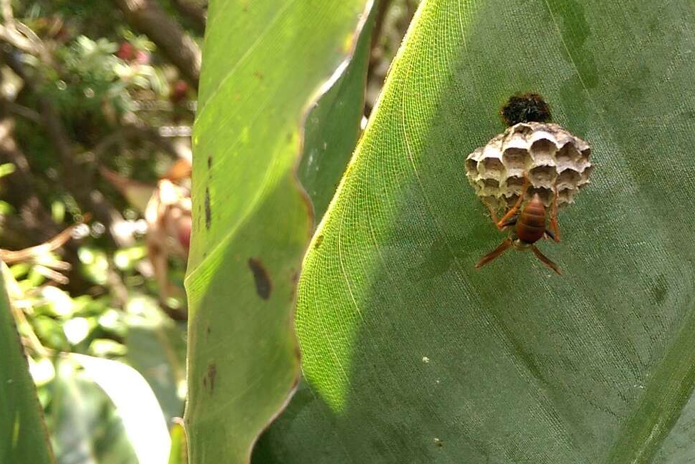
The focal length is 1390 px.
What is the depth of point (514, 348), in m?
0.425
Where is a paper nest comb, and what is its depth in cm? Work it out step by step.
Location: (529, 165)
Opposite edges: (466, 175), (590, 156)
Apparent size = √((590 − 466)² + (175 − 156)²) = 125 px
True size ≈ 3.5 cm
Depth = focal length × true size ÷ apparent size = 1390 × 3.5 ÷ 125 = 38.9 cm
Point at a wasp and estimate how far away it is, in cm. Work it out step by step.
Location: (528, 227)
Opposite edges: (478, 267), (554, 198)
Apparent size = √((554 − 478)² + (267 − 198)²) = 103 px
True size ≈ 2.9 cm
Depth = focal length × true size ÷ apparent size = 1390 × 2.9 ÷ 103 = 39.1 cm
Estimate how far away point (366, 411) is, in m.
0.440
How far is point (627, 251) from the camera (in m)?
0.413
